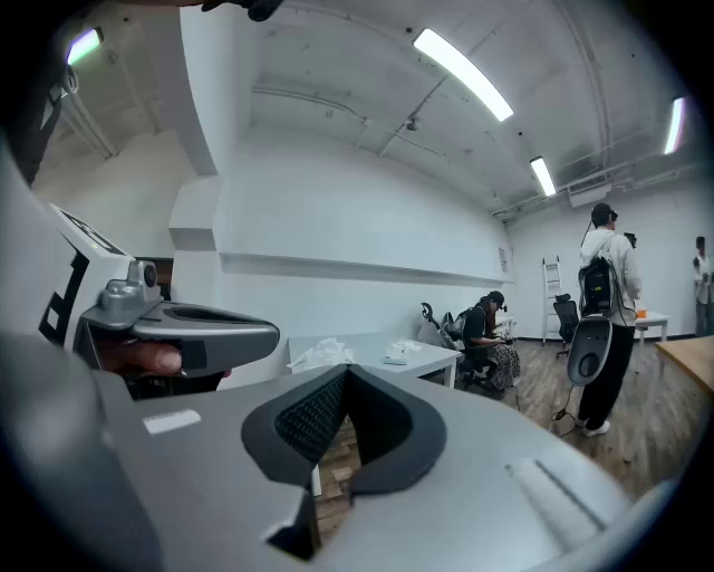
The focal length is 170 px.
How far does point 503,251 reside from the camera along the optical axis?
3032mm

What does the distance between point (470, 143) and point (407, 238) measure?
1797mm

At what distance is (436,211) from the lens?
7.291 feet

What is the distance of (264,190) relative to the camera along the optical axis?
4.381ft

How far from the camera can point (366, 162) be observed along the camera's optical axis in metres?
1.828

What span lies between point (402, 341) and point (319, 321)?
78.0 cm

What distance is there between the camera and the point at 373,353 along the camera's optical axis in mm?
1054

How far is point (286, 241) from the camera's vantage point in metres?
1.376

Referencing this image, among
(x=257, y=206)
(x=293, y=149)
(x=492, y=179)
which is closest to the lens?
(x=257, y=206)

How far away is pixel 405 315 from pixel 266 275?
62.29 inches

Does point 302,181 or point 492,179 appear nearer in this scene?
point 302,181

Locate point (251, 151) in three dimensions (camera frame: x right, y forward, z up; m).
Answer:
(-1.058, 1.302, 1.342)

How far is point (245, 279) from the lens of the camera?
134.9cm

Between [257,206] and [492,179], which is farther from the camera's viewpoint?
[492,179]

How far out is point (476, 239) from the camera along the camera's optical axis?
8.517ft

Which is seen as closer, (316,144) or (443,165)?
(316,144)

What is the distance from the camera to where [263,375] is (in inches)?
51.57

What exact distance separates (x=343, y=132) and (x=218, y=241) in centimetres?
181.8

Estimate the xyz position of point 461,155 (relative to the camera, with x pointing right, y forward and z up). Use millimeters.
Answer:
(1626, 1970, 1944)

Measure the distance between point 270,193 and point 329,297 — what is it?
1.135 meters

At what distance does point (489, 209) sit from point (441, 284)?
2.420 metres

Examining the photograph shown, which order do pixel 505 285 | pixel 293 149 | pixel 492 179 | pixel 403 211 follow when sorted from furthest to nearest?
pixel 505 285 > pixel 492 179 > pixel 403 211 > pixel 293 149

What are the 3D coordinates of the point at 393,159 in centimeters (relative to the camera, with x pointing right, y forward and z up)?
(53.3, 202.6, 172.9)
